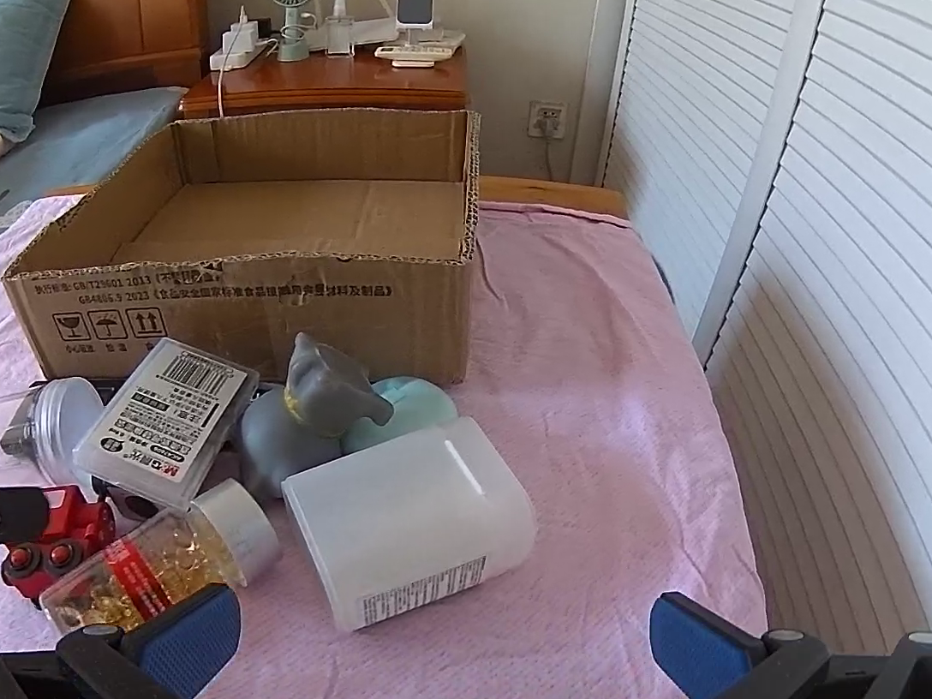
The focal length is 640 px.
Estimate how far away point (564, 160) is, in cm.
136.8
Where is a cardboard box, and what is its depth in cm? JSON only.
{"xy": [233, 235], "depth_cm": 41.7}
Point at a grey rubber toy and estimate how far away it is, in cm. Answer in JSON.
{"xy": [289, 432], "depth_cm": 26.0}
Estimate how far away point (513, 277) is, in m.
0.414
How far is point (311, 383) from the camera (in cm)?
24.9
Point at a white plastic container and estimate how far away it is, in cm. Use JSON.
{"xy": [404, 524], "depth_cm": 23.0}
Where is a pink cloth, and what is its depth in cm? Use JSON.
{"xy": [585, 385], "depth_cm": 34.3}
